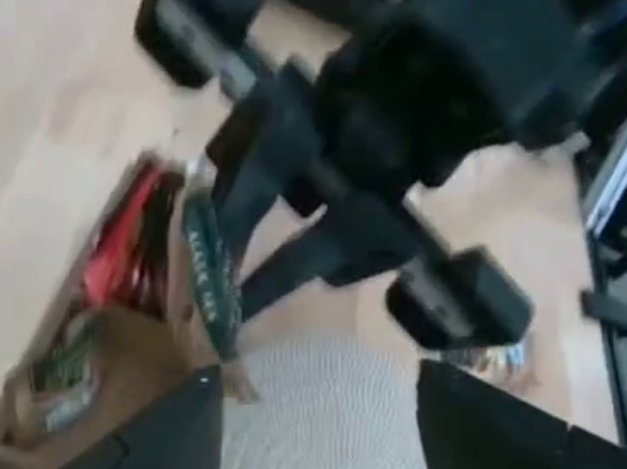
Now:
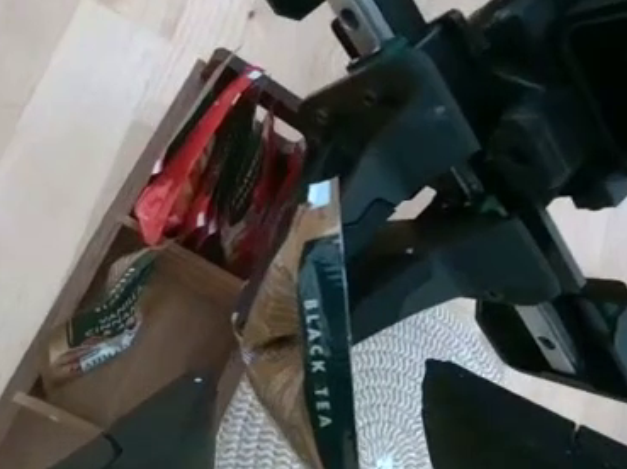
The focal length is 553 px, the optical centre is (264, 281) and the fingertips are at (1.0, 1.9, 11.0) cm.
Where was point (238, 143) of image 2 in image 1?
[162, 217]
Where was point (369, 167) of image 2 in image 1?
[248, 171]
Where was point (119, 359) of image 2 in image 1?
[80, 421]
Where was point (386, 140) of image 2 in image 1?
[257, 148]
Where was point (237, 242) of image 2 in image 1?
[169, 297]
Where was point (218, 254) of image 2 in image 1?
[157, 312]
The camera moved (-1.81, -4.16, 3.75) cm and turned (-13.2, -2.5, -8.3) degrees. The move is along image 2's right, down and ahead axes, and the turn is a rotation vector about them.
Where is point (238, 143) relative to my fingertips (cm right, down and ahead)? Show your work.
Match in image 1: (162, 217)
Lens distortion: small
With the camera's turn undone = (162, 217) rotated by (13.2, 2.5, 8.3) degrees = (202, 70)
Shift in y = 70 - 143 = -73 px
Pixels from centre = 70 - 281 = -211 px
Depth = (focal length * move down - pixels from centre * move ahead) / shift = (553 * (-4.16) - (-211) * 3.75) / (-73) = (-2300.48 - (-791.25)) / (-73) = -1509.23 / (-73) = 20.7 cm
Right of the camera = (x - centre x) * depth / focal length = (238 - 264) * 20.7 / 553 = -1.0 cm
Down from the camera = (y - centre y) * depth / focal length = (143 - 281) * 20.7 / 553 = -5.2 cm
From the fingertips = (right, down, depth) - fingertips = (-1.0, -5.2, 20.7) - (1.0, 1.9, 11.0) = (-2.0, -7.1, 9.7) cm
Between the fingers? no
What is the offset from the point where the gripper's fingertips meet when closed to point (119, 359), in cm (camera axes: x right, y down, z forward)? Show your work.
Match in image 1: (80, 421)
Lens distortion: small
With the camera's turn undone = (80, 421) rotated by (13.2, 2.5, 8.3) degrees = (102, 265)
Shift in y = 265 - 359 = -94 px
Pixels from centre = 265 - 281 = -16 px
Depth = (focal length * move down - pixels from centre * move ahead) / shift = (553 * (-4.16) - (-16) * 3.75) / (-94) = (-2300.48 - (-60)) / (-94) = -2240.48 / (-94) = 23.8 cm
Right of the camera = (x - centre x) * depth / focal length = (119 - 264) * 23.8 / 553 = -6.2 cm
Down from the camera = (y - centre y) * depth / focal length = (359 - 281) * 23.8 / 553 = 3.4 cm
From the fingertips = (right, down, depth) - fingertips = (-6.2, 3.4, 23.8) - (1.0, 1.9, 11.0) = (-7.2, 1.5, 12.8) cm
Between the fingers? no
